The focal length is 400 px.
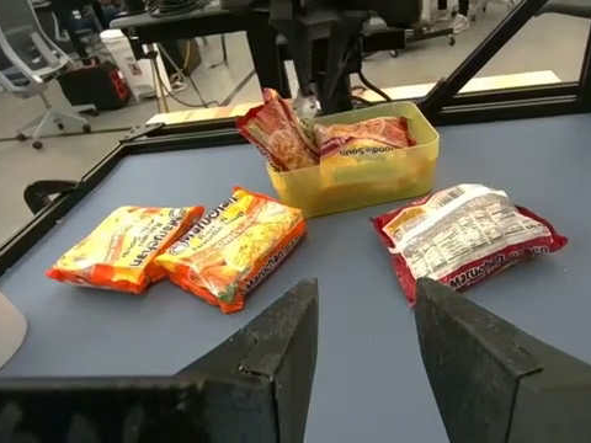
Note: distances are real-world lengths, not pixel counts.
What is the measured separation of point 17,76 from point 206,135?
3.458 metres

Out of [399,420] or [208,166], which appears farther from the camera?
[208,166]

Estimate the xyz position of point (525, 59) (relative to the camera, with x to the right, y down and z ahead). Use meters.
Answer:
(1.570, -1.109, 2.590)

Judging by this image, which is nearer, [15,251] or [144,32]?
[15,251]

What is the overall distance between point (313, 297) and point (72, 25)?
4.491 metres

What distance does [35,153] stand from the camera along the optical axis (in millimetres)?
3246

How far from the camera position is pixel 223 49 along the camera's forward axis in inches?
173.99

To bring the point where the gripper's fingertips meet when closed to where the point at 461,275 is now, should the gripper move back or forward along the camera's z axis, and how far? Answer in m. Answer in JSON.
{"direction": "forward", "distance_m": 0.201}

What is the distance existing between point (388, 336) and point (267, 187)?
282mm

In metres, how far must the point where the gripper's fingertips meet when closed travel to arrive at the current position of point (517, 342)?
0.046

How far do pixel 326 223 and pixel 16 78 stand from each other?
378.1 cm

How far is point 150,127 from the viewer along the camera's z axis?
2.431 feet

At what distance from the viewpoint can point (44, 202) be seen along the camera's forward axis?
60.4cm

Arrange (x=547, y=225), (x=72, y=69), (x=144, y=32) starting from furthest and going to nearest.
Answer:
(x=72, y=69)
(x=144, y=32)
(x=547, y=225)

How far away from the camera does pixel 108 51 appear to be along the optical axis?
3635 mm

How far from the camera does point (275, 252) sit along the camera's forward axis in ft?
1.259

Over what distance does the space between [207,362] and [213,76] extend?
4.126m

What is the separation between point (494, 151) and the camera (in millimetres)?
482

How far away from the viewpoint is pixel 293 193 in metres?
0.431

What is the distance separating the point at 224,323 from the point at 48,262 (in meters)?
0.267

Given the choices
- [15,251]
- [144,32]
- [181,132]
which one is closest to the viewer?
[15,251]

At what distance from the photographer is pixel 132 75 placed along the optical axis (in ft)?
12.070

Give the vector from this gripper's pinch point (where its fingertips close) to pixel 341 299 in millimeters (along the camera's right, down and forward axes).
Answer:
(21, 48, 238)

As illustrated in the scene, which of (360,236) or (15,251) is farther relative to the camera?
(15,251)

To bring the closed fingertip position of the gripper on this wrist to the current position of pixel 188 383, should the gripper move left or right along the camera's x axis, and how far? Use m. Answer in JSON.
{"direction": "left", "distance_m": 0.029}

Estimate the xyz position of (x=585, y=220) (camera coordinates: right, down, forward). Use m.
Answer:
(0.276, -0.001, 0.354)

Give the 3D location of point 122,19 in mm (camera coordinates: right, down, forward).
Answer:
(-439, -518, 1060)
